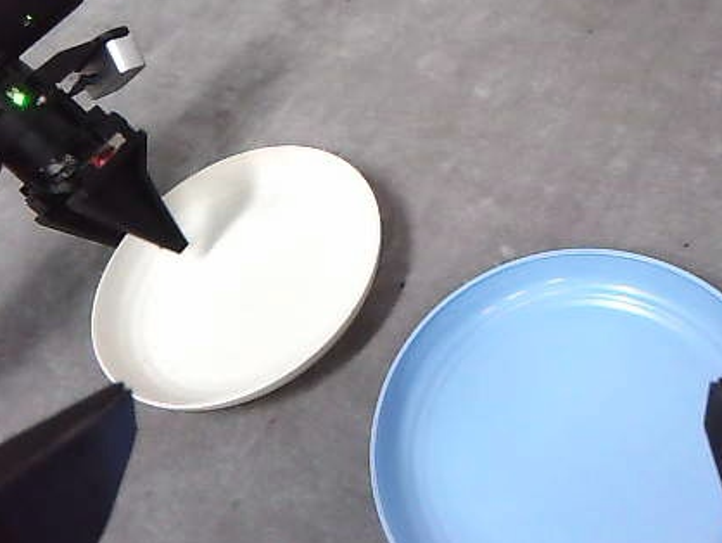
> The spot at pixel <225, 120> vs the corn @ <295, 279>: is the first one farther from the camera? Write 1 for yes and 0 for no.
I don't see the corn anywhere in the frame.
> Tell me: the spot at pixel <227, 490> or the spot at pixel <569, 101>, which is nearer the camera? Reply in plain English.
The nearer to the camera, of the spot at pixel <227, 490> and the spot at pixel <569, 101>, is the spot at pixel <227, 490>.
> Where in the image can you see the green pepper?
I can't answer that: there isn't a green pepper in the photo.
